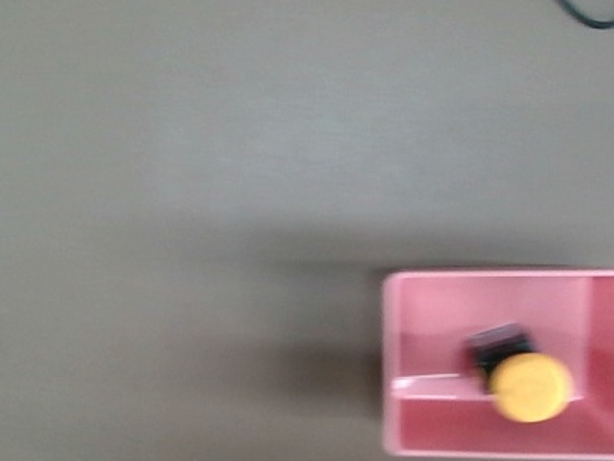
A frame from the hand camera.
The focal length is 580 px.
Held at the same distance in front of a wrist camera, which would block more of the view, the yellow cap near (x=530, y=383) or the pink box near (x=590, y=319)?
the pink box
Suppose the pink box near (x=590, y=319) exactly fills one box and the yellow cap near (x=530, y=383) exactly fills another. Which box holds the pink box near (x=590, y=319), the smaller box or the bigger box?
the bigger box
